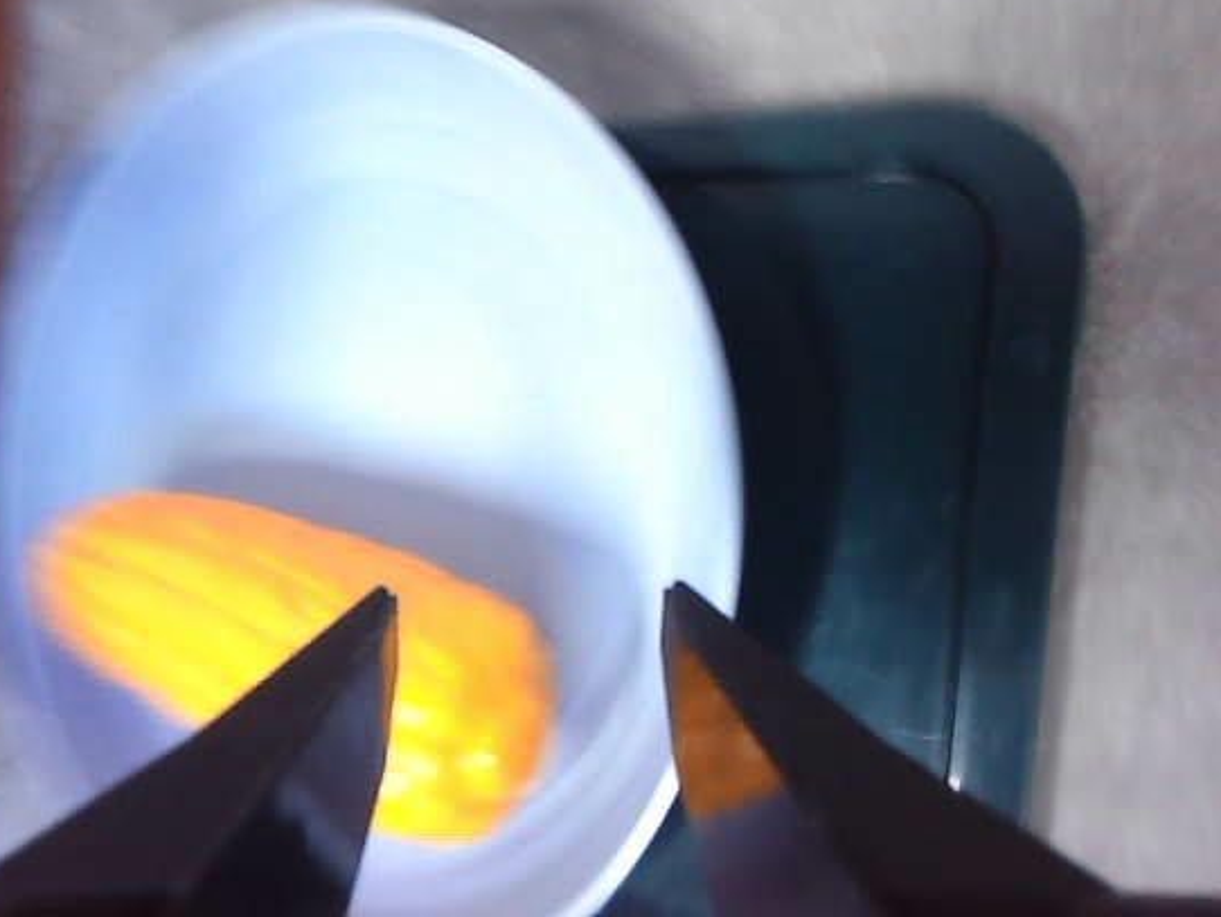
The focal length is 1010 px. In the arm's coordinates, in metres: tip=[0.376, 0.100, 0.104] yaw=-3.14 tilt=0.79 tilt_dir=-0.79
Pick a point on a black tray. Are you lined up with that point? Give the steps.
Black tray: at (886, 253)
Where the gripper would land if lowered straight down: (757, 595)
Error right in the picture ≈ 0.025 m
Error up in the picture ≈ 0.057 m
Picture right, in the arm's axes = (cos(yaw), sin(yaw)) = (cos(-3.14), sin(-3.14)) = (-1.000, -0.002)
Picture up, in the arm's axes = (-sin(yaw), cos(yaw)) = (0.002, -1.000)
Move = error right × picture right + error up × picture up = 0.025 × (-1.000, -0.002) + 0.057 × (0.002, -1.000) = (-0.025, -0.057) m
Target = tip + move = (0.376, 0.100) + (-0.025, -0.057) = (0.351, 0.043) m
Distance to move = √((-0.025)² + (-0.057)²) = 0.062 m
Lined up (within 0.02 m)? 0.062 ≥ 0.02, so no
